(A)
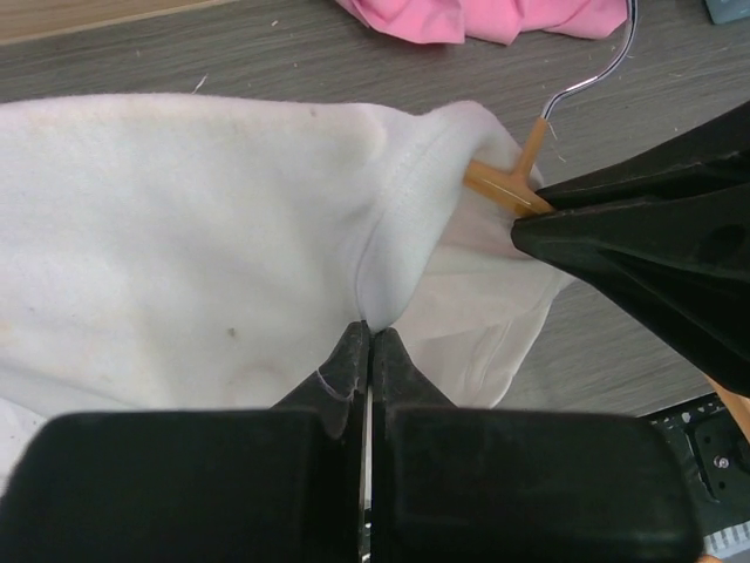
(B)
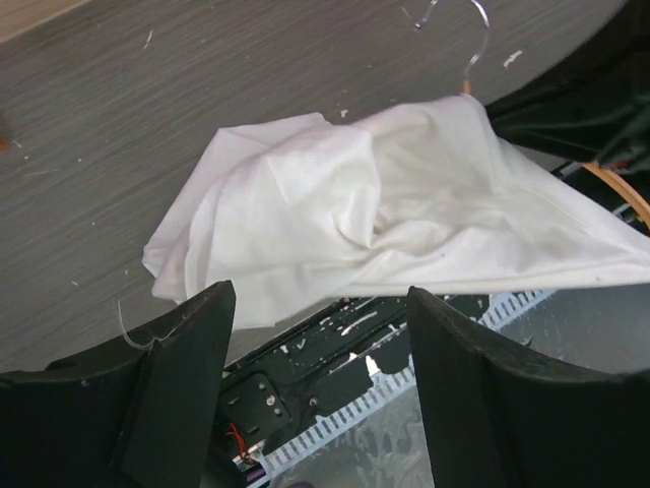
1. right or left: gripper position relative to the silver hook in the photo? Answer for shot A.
left
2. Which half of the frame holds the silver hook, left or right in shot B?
right
